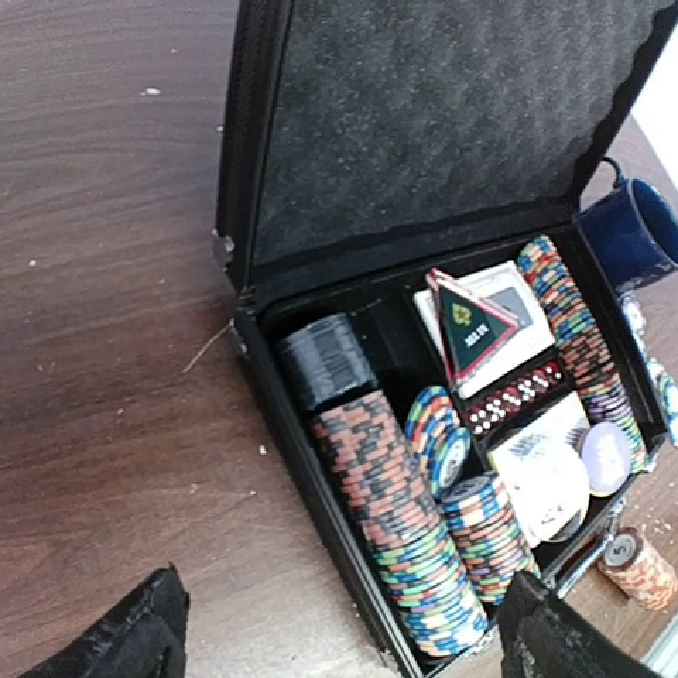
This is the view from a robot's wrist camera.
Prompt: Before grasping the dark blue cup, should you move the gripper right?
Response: yes

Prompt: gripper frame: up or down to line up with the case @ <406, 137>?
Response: up

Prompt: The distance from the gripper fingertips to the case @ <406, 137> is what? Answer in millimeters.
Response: approx. 193 mm

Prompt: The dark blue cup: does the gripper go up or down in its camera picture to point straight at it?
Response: up

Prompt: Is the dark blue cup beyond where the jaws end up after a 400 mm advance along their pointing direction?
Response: no

